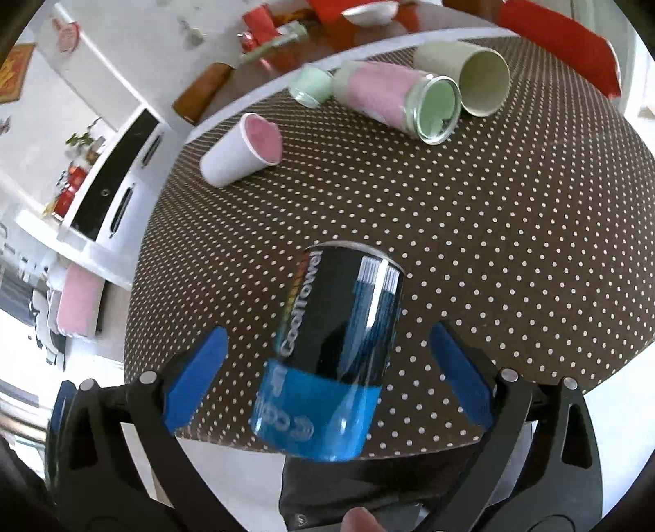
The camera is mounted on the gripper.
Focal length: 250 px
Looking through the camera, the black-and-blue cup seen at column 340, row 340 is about 11.1 cm away.
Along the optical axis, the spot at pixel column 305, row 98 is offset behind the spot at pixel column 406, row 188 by 10.5 cm.
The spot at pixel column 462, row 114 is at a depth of 21.8 cm.
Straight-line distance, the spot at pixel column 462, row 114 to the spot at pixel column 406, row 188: 12.5 cm.
